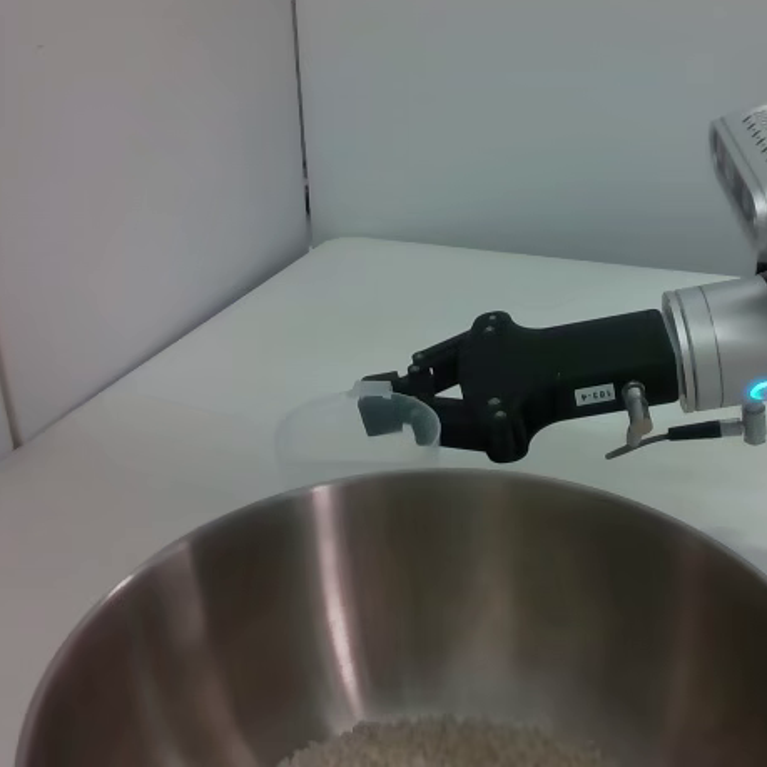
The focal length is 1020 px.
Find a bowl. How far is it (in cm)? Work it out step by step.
Location: (500, 595)
Endpoints: (446, 470), (446, 712)
Size in pixels = 712 - 470 = 242 px
Real size ≈ 8.8 cm
Depth = focal length × real size / size in pixels = 1020 × 8.8 / 242 = 37.1 cm
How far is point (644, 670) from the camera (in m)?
0.346
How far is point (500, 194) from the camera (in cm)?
86.0
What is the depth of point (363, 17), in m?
0.819
